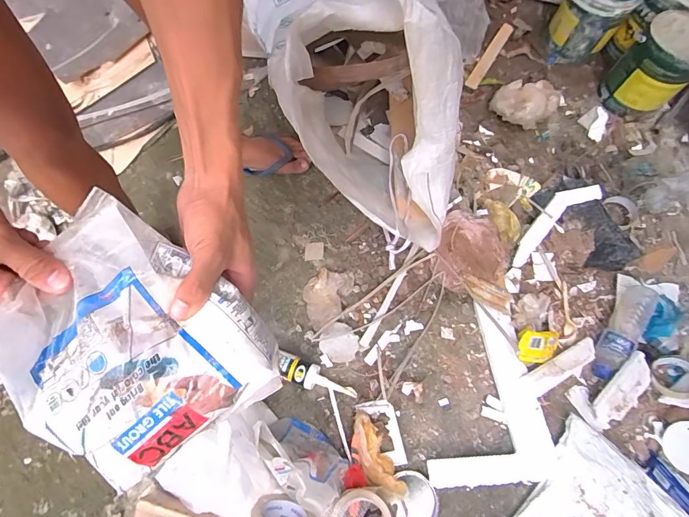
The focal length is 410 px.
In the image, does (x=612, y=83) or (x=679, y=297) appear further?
(x=612, y=83)

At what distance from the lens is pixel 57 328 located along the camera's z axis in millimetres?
310

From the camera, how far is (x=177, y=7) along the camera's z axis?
0.287m

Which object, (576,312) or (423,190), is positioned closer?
(423,190)

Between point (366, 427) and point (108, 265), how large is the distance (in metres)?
0.589

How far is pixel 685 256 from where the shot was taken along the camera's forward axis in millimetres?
1068

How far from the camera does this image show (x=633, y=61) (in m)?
1.152

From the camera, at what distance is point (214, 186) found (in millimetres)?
342

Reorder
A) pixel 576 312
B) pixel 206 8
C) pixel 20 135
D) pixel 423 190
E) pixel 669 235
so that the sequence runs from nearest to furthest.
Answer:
pixel 206 8, pixel 20 135, pixel 423 190, pixel 576 312, pixel 669 235

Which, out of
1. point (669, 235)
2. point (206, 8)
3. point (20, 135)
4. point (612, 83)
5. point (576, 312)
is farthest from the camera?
point (612, 83)

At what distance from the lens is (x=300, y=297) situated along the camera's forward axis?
34.95 inches

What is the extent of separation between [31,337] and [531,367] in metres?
0.879

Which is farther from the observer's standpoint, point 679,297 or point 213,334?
point 679,297

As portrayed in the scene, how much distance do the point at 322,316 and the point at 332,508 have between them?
1.101 feet

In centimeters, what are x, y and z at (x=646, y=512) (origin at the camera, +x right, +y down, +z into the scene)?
(55.1, 46.5, 78.1)

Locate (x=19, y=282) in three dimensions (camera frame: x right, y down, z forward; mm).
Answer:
(-247, 18, 298)

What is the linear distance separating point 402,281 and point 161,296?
0.609 m

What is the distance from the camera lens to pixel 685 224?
110.7 centimetres

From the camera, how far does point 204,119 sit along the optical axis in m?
0.326

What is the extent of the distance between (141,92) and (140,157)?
0.673ft

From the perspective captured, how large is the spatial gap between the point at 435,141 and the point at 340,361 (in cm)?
45.2

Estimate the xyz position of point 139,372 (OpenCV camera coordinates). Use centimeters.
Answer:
(-15.0, 8.3, 29.1)

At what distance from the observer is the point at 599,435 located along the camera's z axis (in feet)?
2.709
